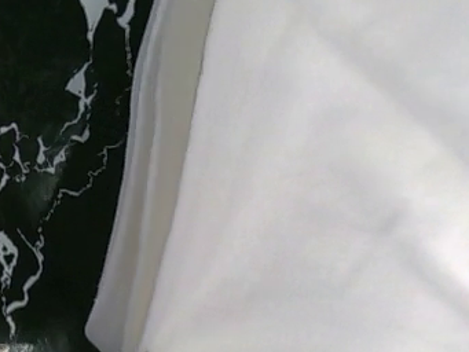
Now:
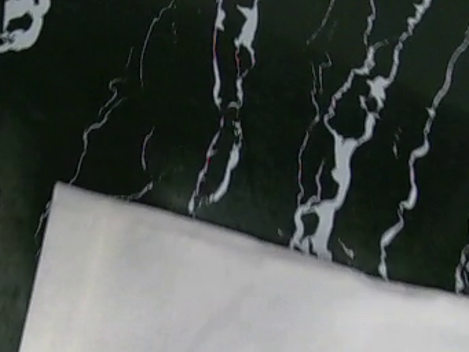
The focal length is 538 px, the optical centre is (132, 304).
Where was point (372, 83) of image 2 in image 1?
out of view
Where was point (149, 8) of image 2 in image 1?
out of view
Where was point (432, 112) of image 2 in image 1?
out of view
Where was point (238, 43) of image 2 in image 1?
out of view
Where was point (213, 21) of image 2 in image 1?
out of view
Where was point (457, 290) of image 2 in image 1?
out of view
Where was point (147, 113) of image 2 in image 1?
out of view
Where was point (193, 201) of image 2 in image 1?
out of view
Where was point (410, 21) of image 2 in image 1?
out of view
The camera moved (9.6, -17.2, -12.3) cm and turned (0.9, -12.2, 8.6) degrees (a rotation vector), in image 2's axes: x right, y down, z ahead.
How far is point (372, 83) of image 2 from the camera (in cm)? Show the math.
In image 1: out of view, so can't triangulate
Depth by eye ≈ 23.4 cm
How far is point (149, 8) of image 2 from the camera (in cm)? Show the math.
In image 1: out of view, so can't triangulate
Depth by eye ≈ 21.5 cm
